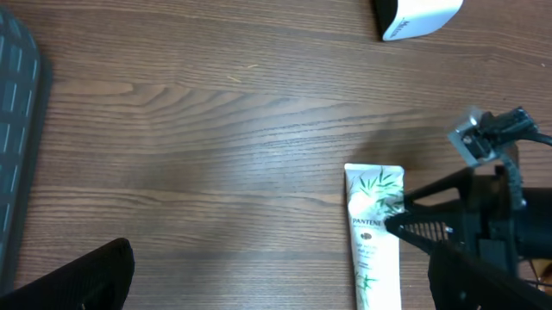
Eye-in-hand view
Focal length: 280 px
Measured against the claw, the tube at (374, 185) lies right.
The remaining forward travel before the fingers are even with the tube at (374, 185) is 8.8 inches.
